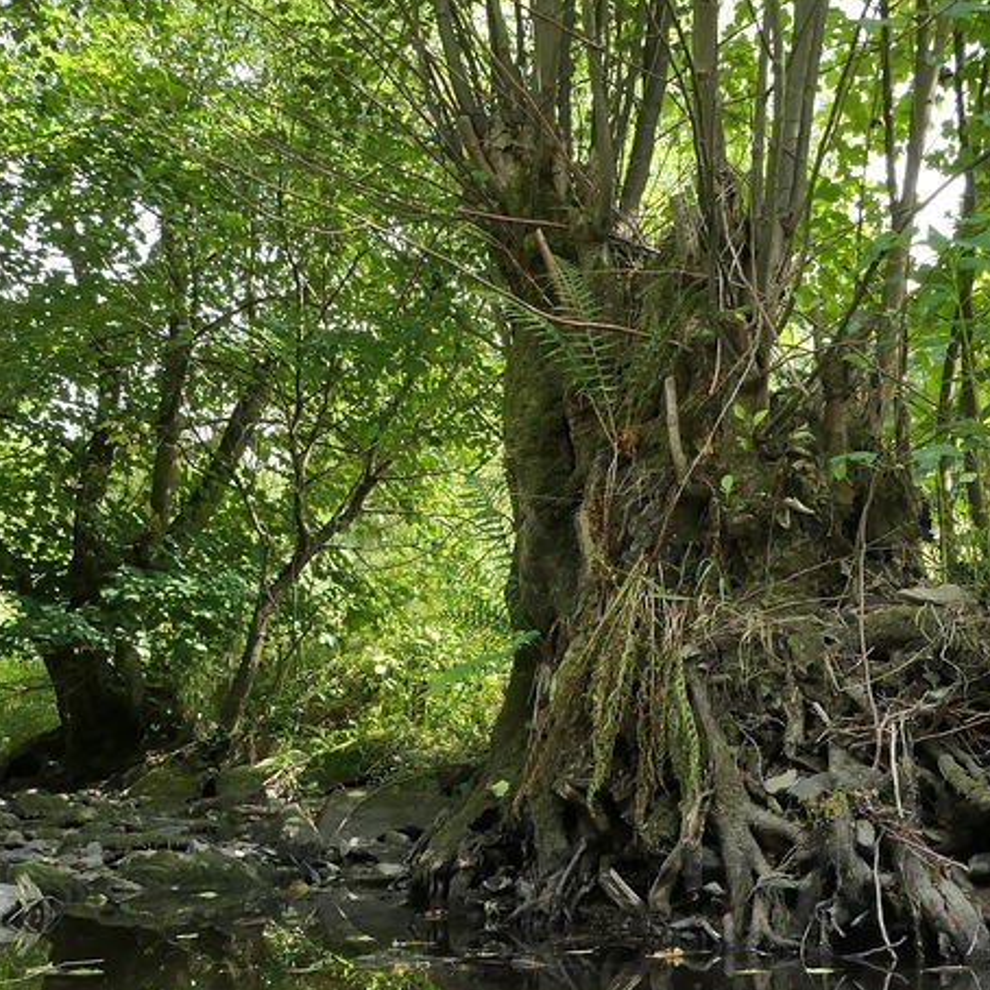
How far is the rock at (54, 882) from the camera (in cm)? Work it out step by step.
Endpoints: (11, 865), (87, 895)
True size ≈ 37.5 cm
Size in pixels = √((87 - 11)² + (895 - 865)²) = 82 px
Focal length ≈ 1340 px
Distance from the camera = focal length · true size / size in pixels = 1340 · 37.5 / 82 = 612.8 cm
